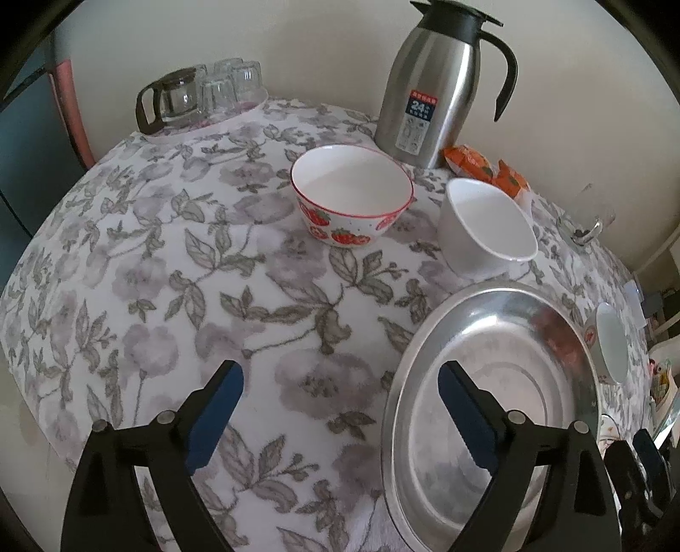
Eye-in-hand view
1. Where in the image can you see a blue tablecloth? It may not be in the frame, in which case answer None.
None
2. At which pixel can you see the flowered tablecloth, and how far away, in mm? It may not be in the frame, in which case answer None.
171,276, 215 millimetres
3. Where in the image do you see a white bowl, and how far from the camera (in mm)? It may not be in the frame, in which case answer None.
484,225, 275 millimetres
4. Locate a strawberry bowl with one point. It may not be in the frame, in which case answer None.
352,199
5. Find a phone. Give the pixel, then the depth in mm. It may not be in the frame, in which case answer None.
None
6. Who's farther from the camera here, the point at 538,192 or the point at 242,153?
the point at 538,192
